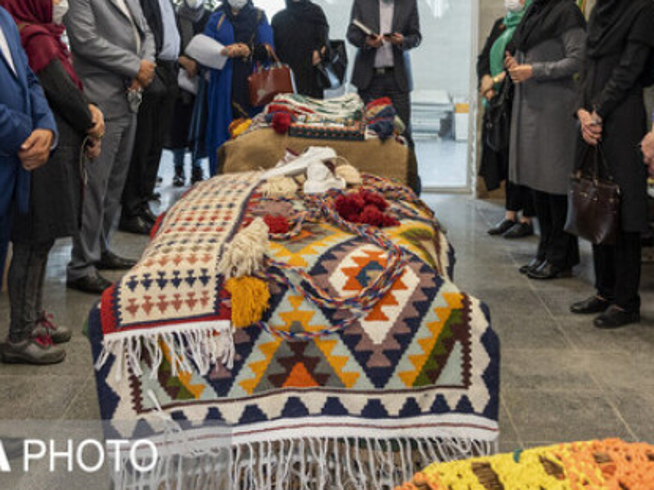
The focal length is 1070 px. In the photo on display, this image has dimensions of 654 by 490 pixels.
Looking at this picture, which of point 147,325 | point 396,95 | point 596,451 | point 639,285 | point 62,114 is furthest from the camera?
point 396,95

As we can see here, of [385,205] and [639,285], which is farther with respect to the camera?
[639,285]

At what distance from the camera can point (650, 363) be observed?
424 cm

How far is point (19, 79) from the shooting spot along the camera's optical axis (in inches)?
123

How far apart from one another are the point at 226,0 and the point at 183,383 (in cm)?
513

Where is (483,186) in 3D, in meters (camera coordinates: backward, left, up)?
(-8.24, -1.21, 0.45)

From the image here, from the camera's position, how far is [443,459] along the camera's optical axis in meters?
2.60

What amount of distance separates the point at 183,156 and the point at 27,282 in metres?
4.45

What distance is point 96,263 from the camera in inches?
223

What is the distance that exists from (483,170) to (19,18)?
3638 mm

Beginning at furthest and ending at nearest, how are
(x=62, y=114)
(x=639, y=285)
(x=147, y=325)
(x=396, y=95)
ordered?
(x=396, y=95) → (x=639, y=285) → (x=62, y=114) → (x=147, y=325)

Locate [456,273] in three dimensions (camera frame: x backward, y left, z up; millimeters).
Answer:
(-5786, -701, -154)

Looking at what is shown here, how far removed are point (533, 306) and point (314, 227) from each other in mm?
2237

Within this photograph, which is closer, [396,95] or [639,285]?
[639,285]

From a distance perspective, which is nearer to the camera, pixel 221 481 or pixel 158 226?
pixel 221 481

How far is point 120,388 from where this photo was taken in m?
2.53

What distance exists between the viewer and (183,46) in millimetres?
7539

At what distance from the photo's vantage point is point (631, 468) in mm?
1233

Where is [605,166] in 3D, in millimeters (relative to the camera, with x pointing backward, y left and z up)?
(-4628, -1220, 345)

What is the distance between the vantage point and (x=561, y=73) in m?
5.16

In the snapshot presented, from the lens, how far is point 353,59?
27.6 ft

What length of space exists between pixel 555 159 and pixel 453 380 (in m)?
2.91

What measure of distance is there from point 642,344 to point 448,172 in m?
4.32
